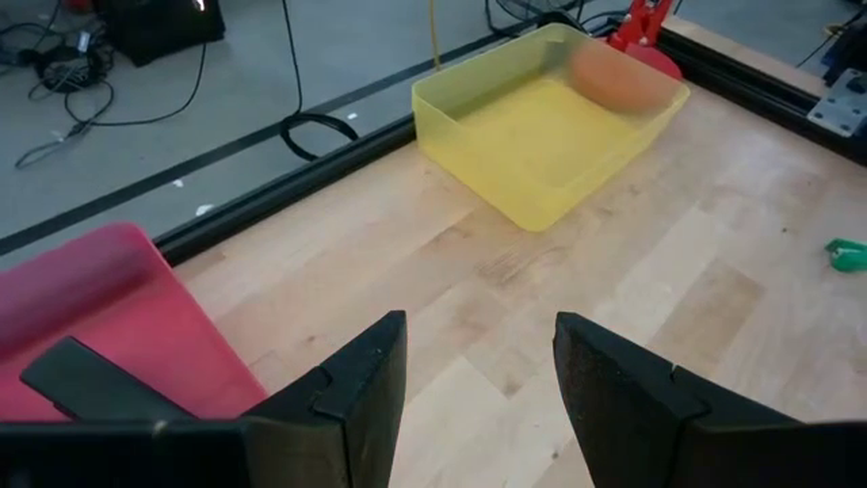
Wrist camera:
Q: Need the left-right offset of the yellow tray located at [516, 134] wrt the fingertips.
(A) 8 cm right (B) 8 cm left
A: A
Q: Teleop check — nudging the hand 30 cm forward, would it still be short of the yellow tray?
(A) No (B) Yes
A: B
